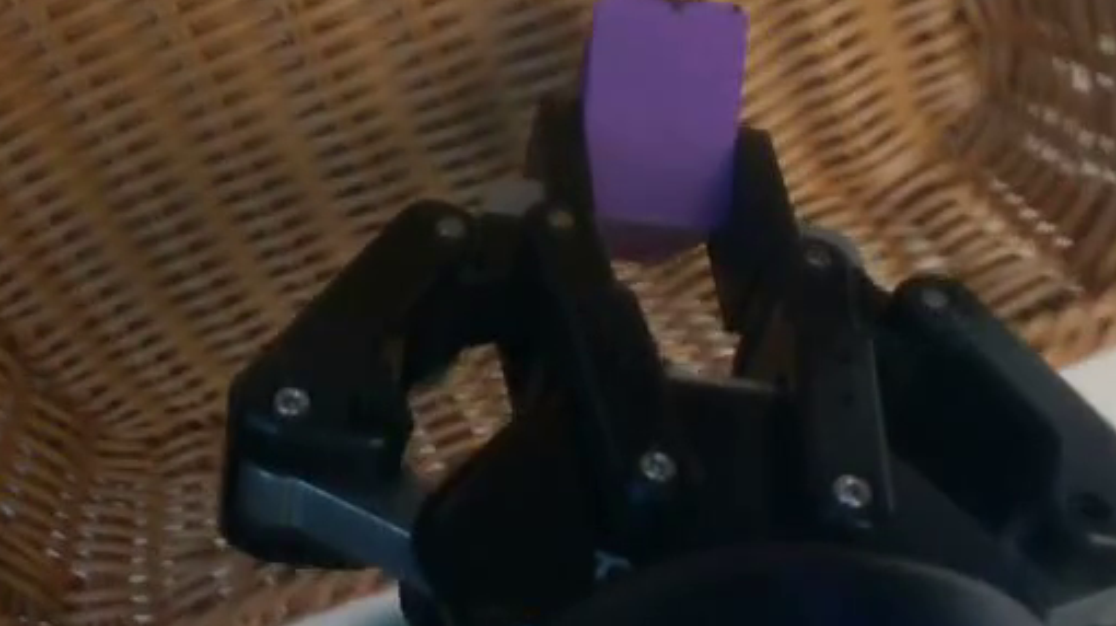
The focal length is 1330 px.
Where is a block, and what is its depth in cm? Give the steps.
Position in the image: (659, 117)
Endpoints: (582, 119), (736, 138)
Apparent size = √((736 − 582)² + (138 − 119)²) = 155 px
True size ≈ 2.5 cm
Distance from the camera = focal length × true size ÷ apparent size = 1330 × 2.5 ÷ 155 = 21.5 cm
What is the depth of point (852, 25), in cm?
29.6
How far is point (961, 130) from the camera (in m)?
0.31
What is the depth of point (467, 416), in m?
0.32
